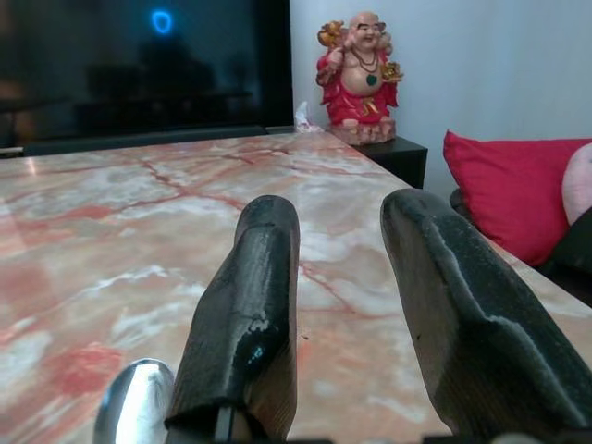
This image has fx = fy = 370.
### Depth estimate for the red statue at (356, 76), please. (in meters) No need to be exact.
1.34 m

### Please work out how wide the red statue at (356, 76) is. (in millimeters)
287 mm

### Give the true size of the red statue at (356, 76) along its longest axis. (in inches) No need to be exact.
16 in

